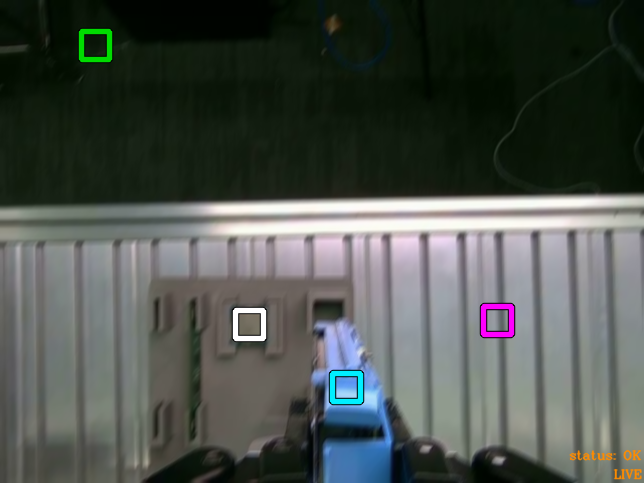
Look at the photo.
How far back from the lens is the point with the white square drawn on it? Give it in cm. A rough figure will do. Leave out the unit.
39
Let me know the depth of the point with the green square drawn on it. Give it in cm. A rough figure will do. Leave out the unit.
121
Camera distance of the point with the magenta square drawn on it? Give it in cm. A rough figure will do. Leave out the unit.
42
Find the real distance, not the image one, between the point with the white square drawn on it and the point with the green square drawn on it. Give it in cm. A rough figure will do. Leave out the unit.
125
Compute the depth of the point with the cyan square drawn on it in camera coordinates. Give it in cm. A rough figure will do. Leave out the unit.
13
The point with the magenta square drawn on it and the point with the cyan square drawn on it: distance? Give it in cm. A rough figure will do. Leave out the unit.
34
